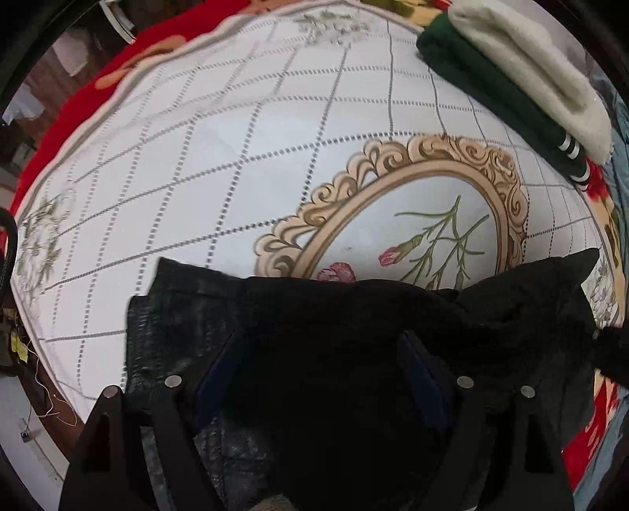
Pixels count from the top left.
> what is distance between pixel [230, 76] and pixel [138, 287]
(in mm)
Roughly 279mm
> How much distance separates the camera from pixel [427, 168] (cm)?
Roughly 22.2cm
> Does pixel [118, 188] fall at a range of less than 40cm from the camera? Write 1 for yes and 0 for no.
1
